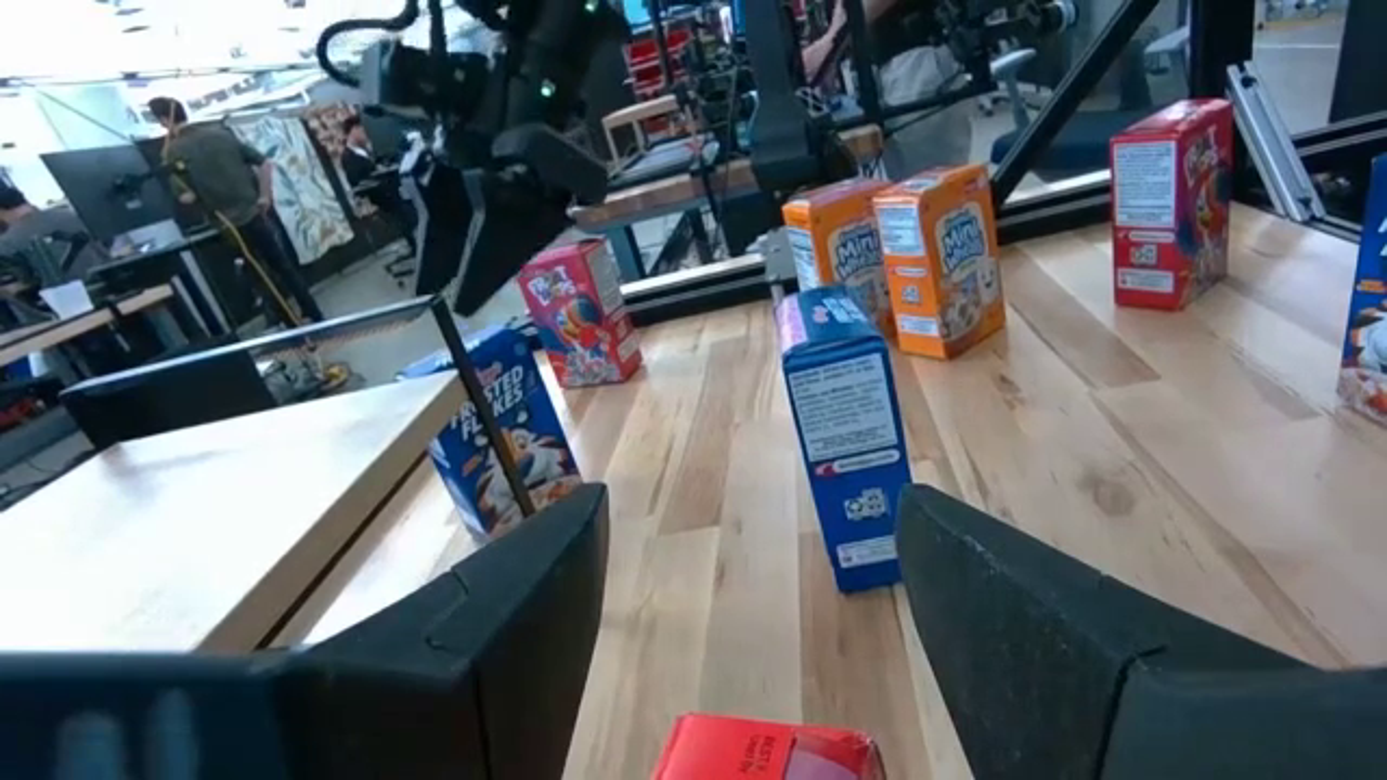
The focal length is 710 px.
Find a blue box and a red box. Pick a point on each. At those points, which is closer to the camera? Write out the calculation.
Blue box: pixel (835, 360), depth ≈ 27.5 cm
Red box: pixel (1173, 152), depth ≈ 43.4 cm
Compare the depths: 27.5 < 43.4
Closer to the camera: blue box
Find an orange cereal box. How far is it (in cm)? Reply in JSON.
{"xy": [937, 224], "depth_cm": 47.0}
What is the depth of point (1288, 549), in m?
0.282
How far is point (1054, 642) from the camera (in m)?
0.067
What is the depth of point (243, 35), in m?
3.793
